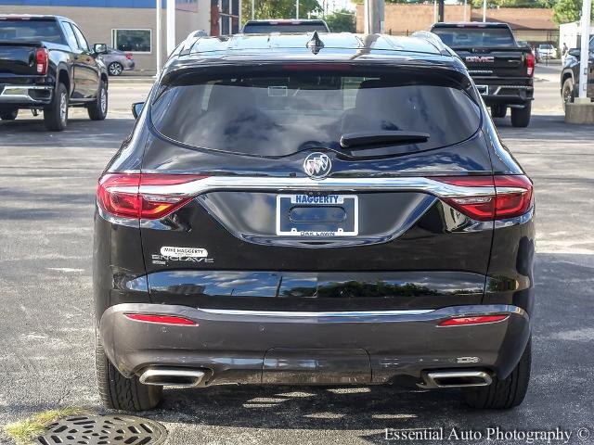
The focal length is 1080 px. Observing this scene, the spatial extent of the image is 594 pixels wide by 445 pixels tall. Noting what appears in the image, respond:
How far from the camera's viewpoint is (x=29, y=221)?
10305 mm

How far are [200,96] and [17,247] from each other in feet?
16.1

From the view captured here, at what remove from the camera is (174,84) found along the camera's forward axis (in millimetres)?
4691

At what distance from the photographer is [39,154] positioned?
52.4 ft

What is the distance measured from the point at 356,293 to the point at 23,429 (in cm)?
166

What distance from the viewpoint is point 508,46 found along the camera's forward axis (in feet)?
68.4

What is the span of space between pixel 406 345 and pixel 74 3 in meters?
53.8

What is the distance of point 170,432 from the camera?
15.6ft

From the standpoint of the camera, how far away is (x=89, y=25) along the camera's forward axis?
55.6m

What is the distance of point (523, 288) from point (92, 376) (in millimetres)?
2339

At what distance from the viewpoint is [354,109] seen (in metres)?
4.50

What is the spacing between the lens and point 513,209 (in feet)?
14.5

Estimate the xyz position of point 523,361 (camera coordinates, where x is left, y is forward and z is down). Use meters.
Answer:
(-1.02, 4.86, 0.63)

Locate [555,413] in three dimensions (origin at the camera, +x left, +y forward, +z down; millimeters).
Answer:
(-1212, 5051, 894)

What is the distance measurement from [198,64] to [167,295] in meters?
1.07

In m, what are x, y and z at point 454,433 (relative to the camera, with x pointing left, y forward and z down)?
(-0.70, 4.79, 0.94)

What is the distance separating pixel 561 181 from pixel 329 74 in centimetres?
942

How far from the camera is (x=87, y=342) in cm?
618
